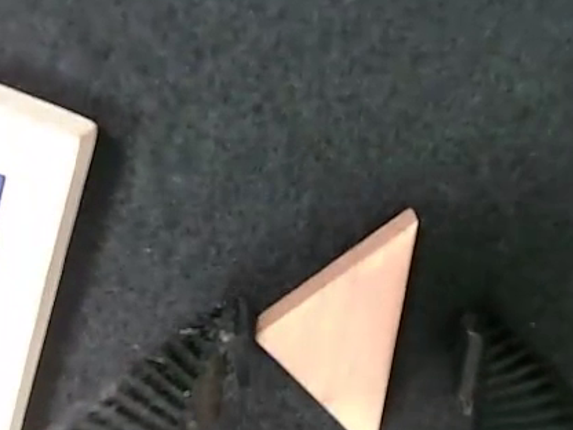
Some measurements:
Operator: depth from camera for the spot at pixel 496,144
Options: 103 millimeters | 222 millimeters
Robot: 103 millimeters
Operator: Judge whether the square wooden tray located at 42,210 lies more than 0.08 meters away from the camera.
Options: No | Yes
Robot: Yes
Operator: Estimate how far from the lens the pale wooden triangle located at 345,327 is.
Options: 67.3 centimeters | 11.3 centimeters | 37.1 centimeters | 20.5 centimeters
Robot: 11.3 centimeters
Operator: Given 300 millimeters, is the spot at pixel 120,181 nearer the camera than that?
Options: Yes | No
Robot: Yes
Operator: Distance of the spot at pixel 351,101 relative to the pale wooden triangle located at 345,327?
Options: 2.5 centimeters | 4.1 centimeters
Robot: 4.1 centimeters
